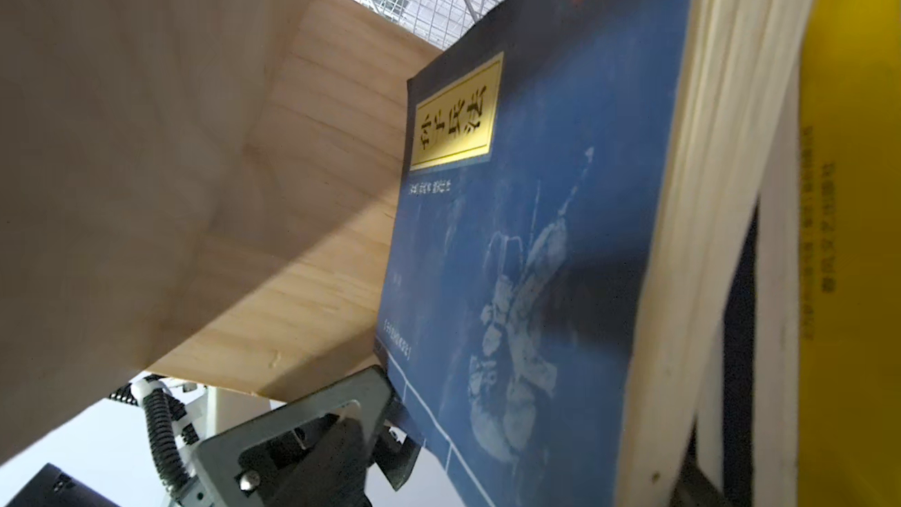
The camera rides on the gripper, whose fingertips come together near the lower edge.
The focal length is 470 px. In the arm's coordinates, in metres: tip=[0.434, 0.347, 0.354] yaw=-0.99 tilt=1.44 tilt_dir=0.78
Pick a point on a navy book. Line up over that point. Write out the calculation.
Navy book: at (540, 243)
Going straight down, the gripper lands at: (485, 476)
Error right in the picture ≈ 0.030 m
Error up in the picture ≈ 0.035 m
Picture right, in the arm's axes = (cos(yaw), sin(yaw)) = (cos(-0.99), sin(-0.99)) = (0.549, -0.836)
Picture up, in the arm's axes = (-sin(yaw), cos(yaw)) = (0.836, 0.549)
Move = error right × picture right + error up × picture up = 0.030 × (0.549, -0.836) + 0.035 × (0.836, 0.549) = (0.046, -0.006) m
Goal = tip + move = (0.434, 0.347) + (0.046, -0.006) = (0.480, 0.341) m
Length of the move = √(0.046² + (-0.006)²) = 0.046 m
Lined up before the move (within 0.02 m)? 0.046 ≥ 0.02, so no
